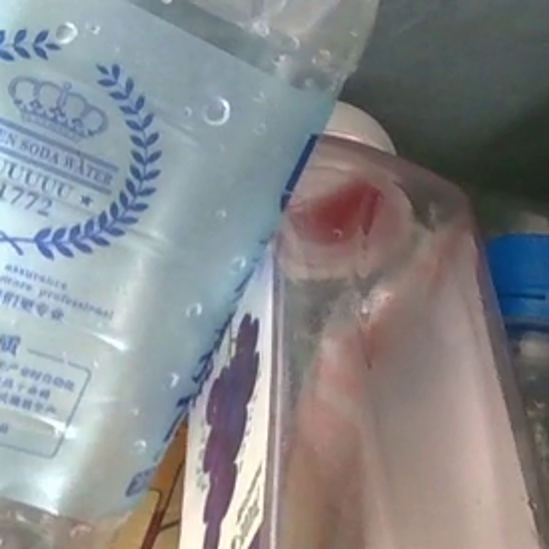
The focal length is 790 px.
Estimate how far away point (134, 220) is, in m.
0.106
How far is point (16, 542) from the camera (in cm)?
11.5
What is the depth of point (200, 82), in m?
0.101
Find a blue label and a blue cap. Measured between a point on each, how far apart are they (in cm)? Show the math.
Blue label: at (52, 220), depth: about 10.2 cm
Blue cap: at (538, 270), depth: about 14.6 cm
Difference across the image: about 7.1 cm
Depth difference = 14.6 - 10.2 = 4.4 cm
Straight-line distance = sqrt(difference across the image^2 + depth difference^2) = sqrt(7.1^2 + 4.4^2) = 8.4 cm
